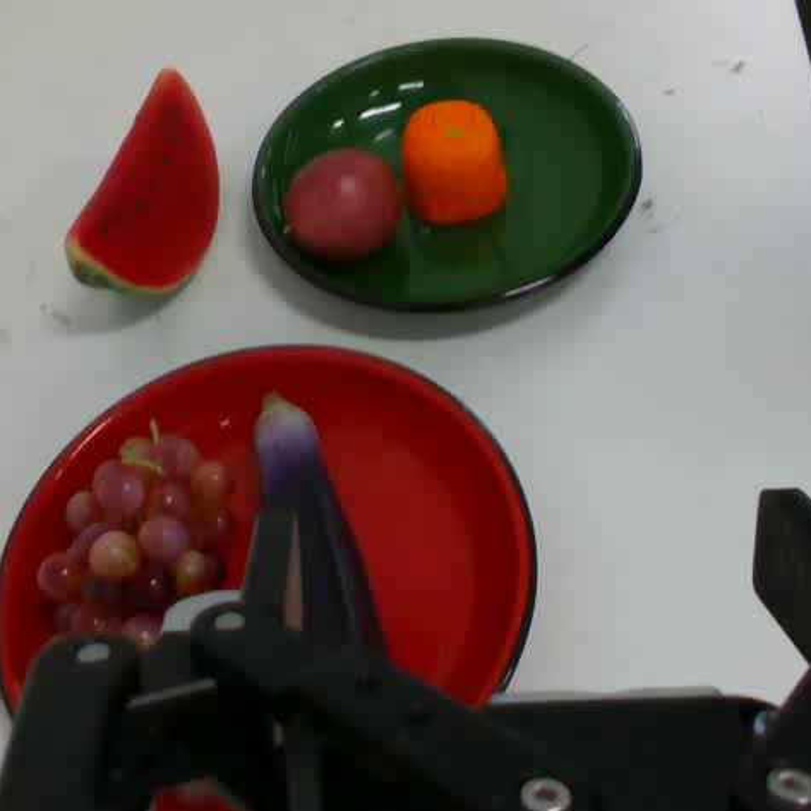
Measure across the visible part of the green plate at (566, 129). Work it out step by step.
Actual size ≈ 22.1 cm
Edges: (254, 174), (640, 174)
Size in pixels = 640 - 254 = 386 px
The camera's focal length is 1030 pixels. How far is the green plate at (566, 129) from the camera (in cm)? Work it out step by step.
Distance from the camera = focal length · actual size / size in pixels = 1030 · 22.1 / 386 = 59.0 cm
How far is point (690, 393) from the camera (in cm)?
52.7
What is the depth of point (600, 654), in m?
0.457
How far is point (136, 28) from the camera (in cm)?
77.2
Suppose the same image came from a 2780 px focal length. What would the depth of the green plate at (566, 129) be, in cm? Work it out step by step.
Distance from the camera = focal length · actual size / size in pixels = 2780 · 22.1 / 386 = 159.2 cm
